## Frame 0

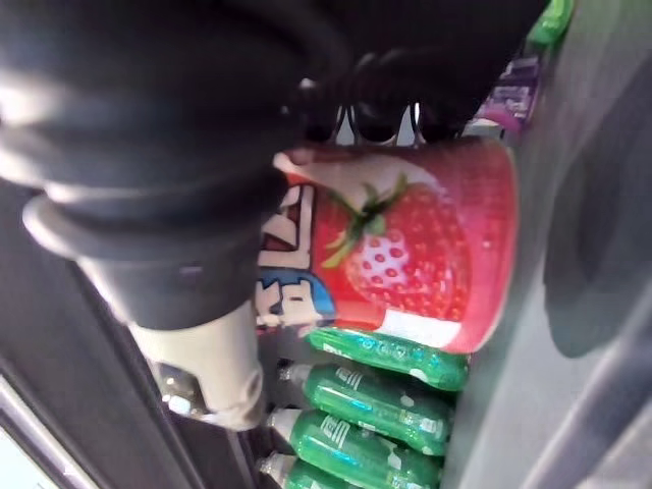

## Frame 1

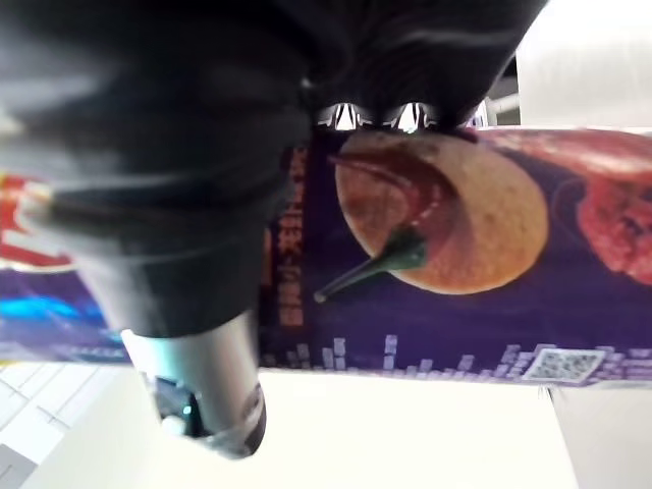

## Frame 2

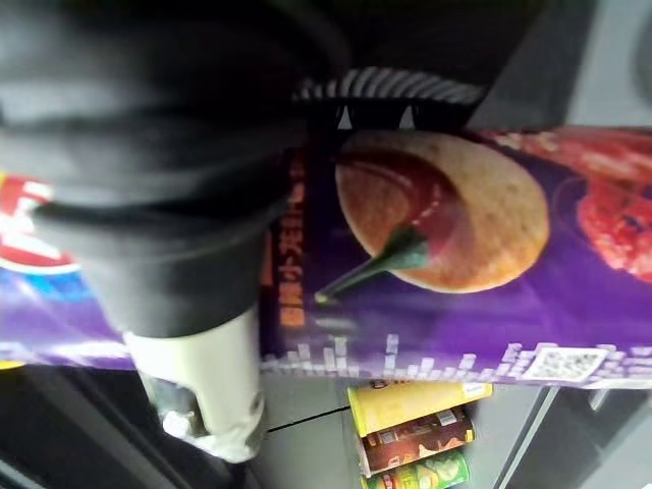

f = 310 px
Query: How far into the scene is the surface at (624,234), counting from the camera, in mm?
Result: 70
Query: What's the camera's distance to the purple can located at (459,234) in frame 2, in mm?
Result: 73
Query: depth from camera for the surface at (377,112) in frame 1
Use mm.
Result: 85
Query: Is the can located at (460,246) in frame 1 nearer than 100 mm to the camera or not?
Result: yes
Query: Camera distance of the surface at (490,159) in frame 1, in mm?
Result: 76
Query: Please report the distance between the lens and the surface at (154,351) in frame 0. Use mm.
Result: 76
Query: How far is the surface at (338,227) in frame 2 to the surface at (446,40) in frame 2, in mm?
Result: 44
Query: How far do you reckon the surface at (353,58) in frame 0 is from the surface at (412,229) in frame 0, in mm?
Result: 41
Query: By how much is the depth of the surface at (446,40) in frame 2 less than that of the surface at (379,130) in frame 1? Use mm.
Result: 21
